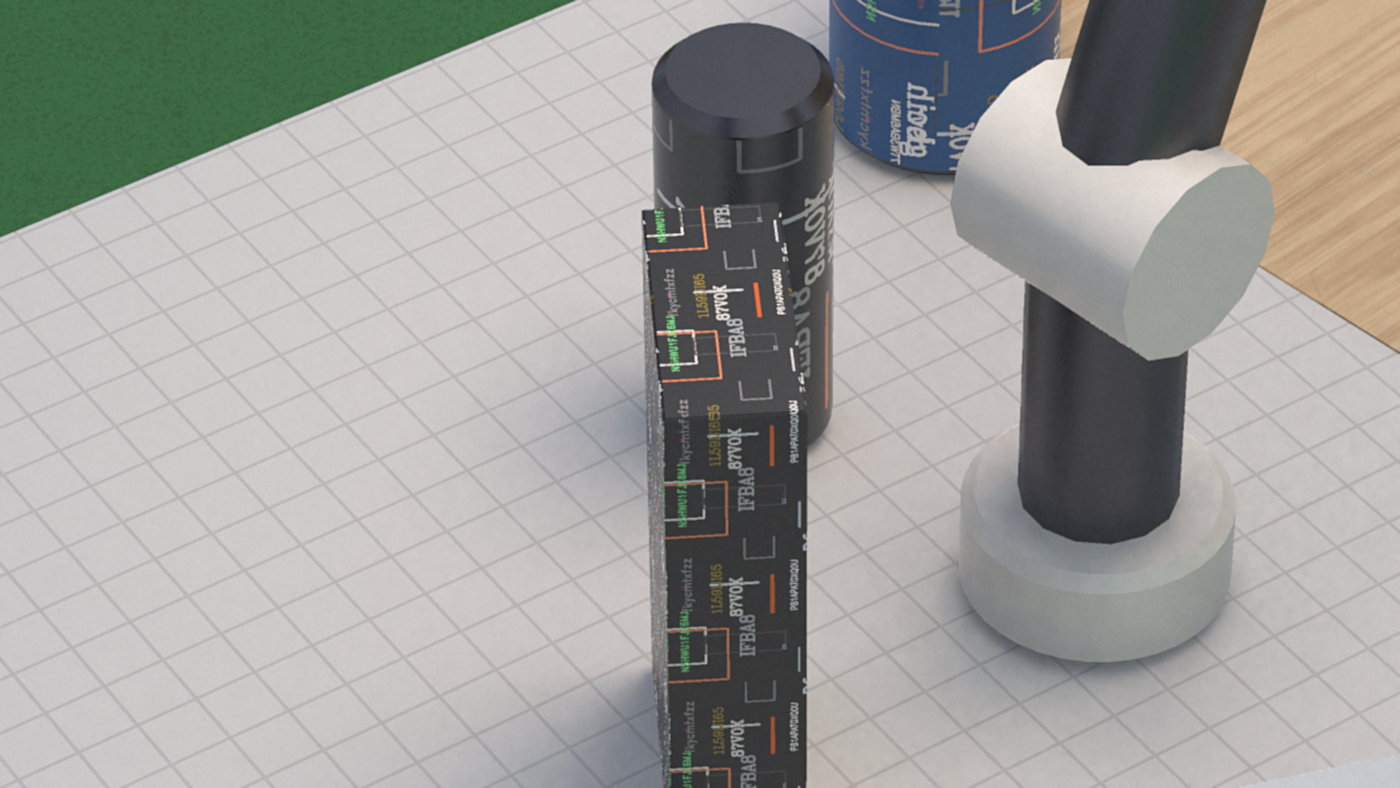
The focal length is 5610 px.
range the surface at [776, 337] to the surface at [430, 635]	0.21 meters
the surface at [965, 130] → the box seen at [725, 498] length	0.34 meters
range to the surface at [430, 635]	1.64 meters
the box seen at [725, 498]-to-surface at [435, 61] depth gap	0.37 meters
